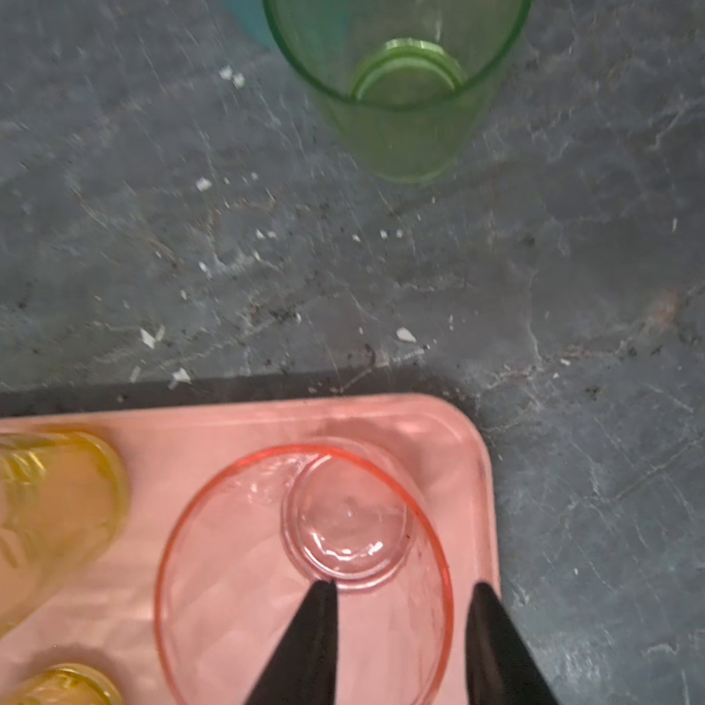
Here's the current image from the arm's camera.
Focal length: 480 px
* **the salmon-pink plastic tray at [175, 445] horizontal offset from tool tip:** left by 10 cm
* **the salmon-pink plastic tray at [175, 445] forward distance from tips along the gripper's axis:** 12 cm
